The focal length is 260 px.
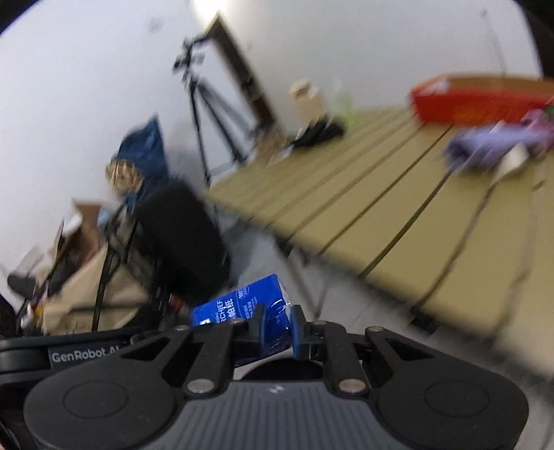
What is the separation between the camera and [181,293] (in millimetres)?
1098

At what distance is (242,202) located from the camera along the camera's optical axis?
0.47 meters

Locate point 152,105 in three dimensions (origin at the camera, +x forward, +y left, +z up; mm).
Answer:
(1049, 639, 731)

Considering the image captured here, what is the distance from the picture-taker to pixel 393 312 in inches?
27.24

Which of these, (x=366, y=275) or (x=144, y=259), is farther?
(x=144, y=259)

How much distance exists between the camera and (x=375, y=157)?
37.0cm

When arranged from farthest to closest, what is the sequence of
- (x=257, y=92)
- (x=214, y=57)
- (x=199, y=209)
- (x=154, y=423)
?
1. (x=257, y=92)
2. (x=214, y=57)
3. (x=199, y=209)
4. (x=154, y=423)

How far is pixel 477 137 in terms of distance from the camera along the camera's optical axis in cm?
19.5

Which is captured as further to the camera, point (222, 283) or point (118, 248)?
point (222, 283)

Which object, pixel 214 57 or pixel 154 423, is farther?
pixel 214 57

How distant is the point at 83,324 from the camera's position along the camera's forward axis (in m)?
0.73

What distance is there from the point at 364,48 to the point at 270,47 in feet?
3.92

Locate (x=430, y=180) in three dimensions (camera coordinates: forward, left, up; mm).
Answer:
(256, -179, 80)

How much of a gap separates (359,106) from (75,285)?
2249 mm

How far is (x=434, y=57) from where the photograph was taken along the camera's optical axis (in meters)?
1.03

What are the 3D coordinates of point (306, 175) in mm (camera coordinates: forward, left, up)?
(431, -49, 127)

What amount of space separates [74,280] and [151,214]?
1.262 ft

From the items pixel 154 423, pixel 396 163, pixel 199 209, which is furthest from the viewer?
pixel 199 209

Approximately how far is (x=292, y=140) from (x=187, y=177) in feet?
2.88

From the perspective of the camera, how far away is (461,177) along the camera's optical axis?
233 mm

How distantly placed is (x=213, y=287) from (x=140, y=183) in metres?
0.57

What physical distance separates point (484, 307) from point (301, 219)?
231 millimetres

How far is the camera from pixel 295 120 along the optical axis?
272.4 cm
